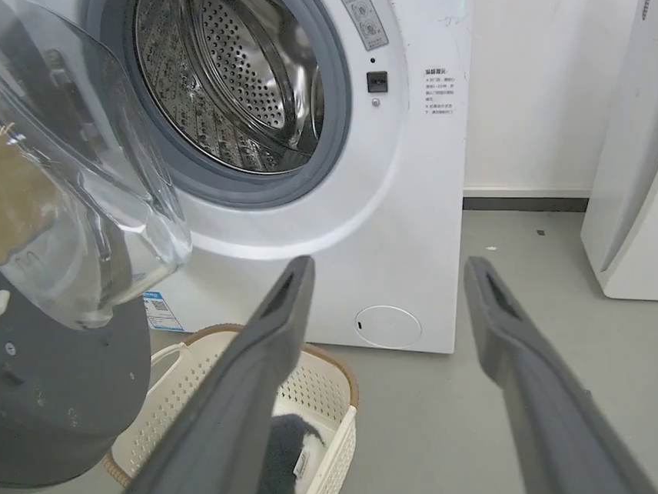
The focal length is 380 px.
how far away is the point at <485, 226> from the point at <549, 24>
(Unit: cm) I get 47.0 cm.
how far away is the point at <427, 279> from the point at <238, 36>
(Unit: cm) I get 61.4 cm.
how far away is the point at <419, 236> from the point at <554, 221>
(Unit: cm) I get 63.1 cm.
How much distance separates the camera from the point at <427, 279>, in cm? Maybe 53.9 cm.
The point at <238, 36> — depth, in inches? Somewhere near 30.6 in.
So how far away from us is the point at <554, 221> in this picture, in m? Around 0.916 m.
